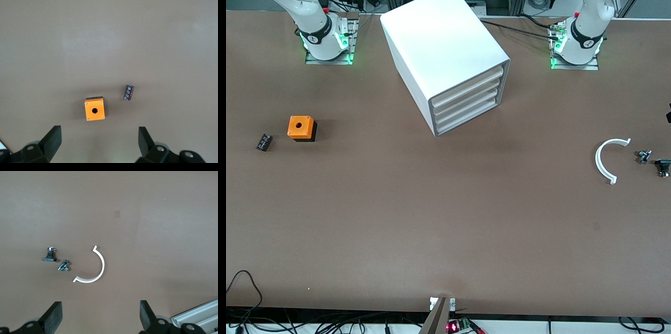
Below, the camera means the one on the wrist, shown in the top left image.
<question>How far are the fingers' ends from the small black cylinder at (127, 92)?</question>
<answer>39.5 cm.</answer>
